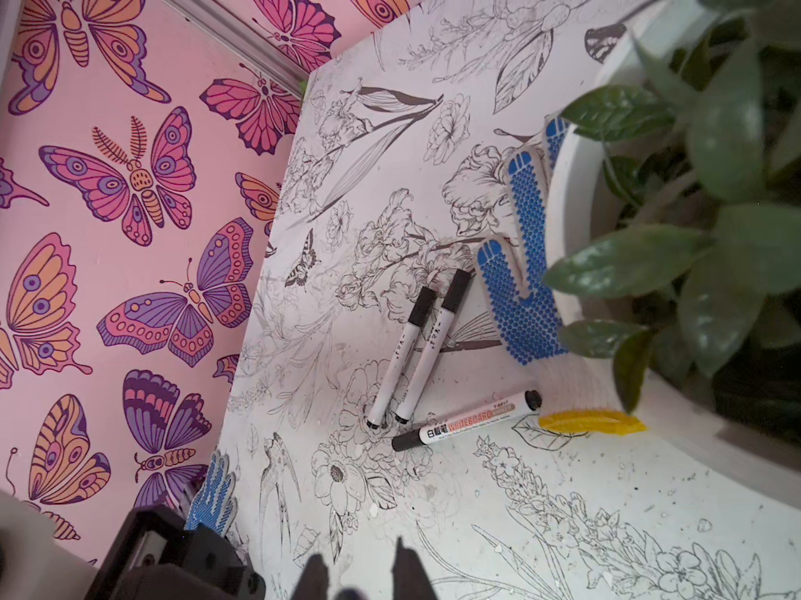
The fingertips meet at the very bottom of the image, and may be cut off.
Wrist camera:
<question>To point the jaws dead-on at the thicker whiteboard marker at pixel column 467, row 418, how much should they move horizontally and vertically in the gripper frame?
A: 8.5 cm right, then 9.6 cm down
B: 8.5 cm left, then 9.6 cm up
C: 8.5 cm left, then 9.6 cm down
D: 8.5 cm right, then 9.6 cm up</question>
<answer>A: 8.5 cm right, then 9.6 cm down</answer>
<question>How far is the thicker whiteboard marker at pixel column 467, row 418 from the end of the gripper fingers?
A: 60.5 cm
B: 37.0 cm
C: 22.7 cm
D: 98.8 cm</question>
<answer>C: 22.7 cm</answer>
